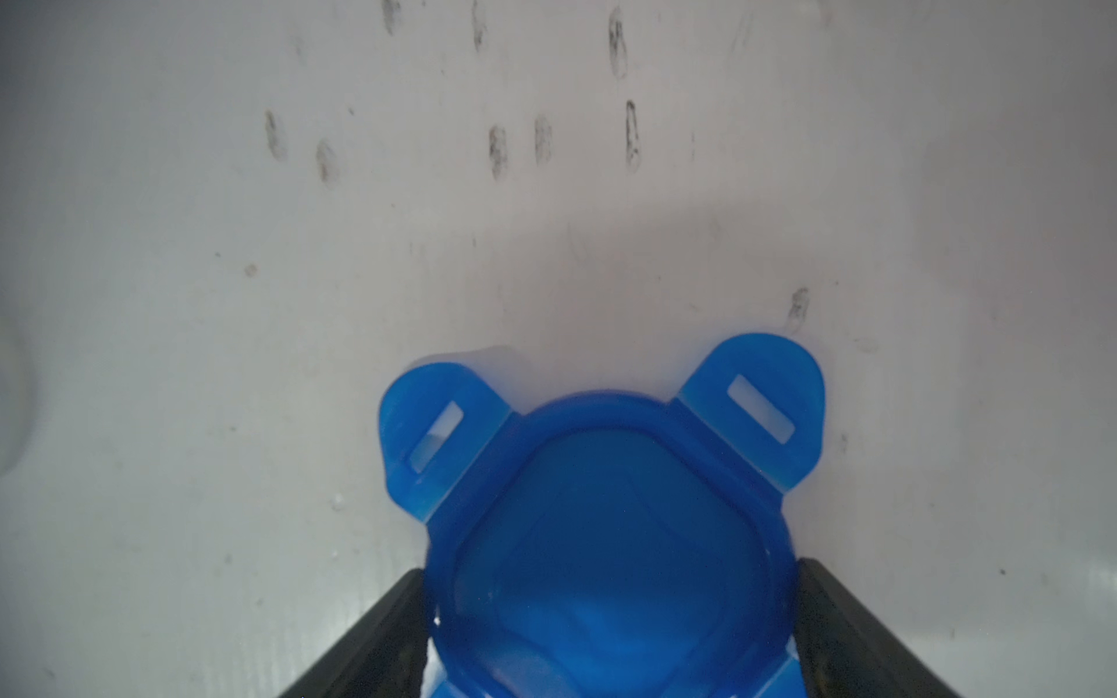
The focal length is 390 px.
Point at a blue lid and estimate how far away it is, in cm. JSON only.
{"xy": [611, 558], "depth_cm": 8.8}
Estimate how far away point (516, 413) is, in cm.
9.0
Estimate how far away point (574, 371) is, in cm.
9.3
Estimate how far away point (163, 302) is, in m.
0.09
